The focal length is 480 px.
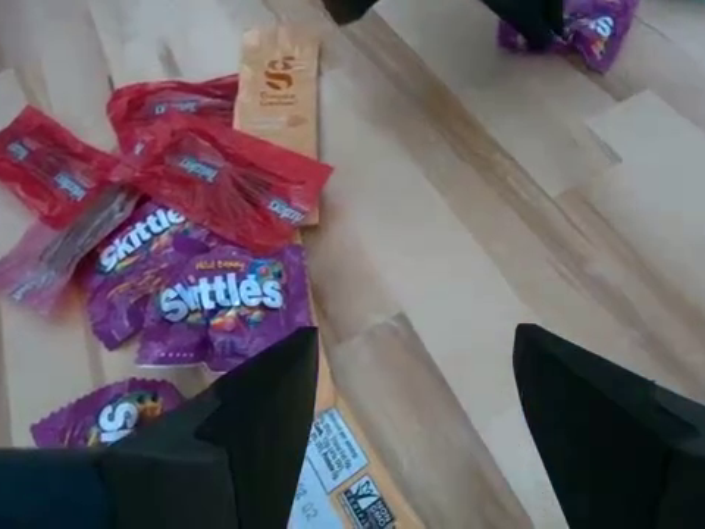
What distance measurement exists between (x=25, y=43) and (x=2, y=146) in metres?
0.120

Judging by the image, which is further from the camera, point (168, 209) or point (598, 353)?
point (168, 209)

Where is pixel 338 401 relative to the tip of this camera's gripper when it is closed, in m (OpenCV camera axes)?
(-0.022, 0.038, 0.088)

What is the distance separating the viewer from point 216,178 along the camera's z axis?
0.810 feet

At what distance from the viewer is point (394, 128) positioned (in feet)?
0.876

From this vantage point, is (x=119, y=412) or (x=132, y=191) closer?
(x=119, y=412)

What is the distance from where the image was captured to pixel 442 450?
0.592 feet

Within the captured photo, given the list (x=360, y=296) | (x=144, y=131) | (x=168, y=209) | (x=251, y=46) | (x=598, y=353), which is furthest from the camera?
(x=251, y=46)

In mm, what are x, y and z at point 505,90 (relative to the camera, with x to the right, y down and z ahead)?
(88, -99, 268)

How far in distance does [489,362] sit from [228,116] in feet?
0.655

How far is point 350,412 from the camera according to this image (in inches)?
7.64

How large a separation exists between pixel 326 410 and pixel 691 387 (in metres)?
0.142

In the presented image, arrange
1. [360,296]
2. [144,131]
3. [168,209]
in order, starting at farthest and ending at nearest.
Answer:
[144,131] > [168,209] > [360,296]

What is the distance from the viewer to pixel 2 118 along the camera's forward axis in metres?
0.331

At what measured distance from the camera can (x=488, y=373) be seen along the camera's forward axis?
19.2 cm

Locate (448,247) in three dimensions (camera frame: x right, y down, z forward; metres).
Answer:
(0.045, -0.008, 0.224)

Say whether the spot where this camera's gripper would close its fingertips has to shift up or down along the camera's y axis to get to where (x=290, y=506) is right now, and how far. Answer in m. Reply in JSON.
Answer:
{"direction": "down", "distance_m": 0.024}

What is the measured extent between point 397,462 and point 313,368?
100 mm

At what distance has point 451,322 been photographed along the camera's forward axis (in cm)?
20.5

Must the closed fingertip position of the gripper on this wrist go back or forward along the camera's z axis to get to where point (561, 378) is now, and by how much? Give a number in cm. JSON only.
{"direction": "back", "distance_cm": 2.6}

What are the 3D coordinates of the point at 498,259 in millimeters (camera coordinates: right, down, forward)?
(67, -2, 216)

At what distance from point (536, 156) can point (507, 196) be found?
3.0 centimetres

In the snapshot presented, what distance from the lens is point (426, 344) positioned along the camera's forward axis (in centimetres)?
20.2

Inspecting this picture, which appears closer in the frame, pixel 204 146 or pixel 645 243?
pixel 645 243

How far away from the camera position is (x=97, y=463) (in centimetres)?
3.5

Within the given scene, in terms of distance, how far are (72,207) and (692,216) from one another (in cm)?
31.4

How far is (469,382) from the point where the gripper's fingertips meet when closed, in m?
0.093
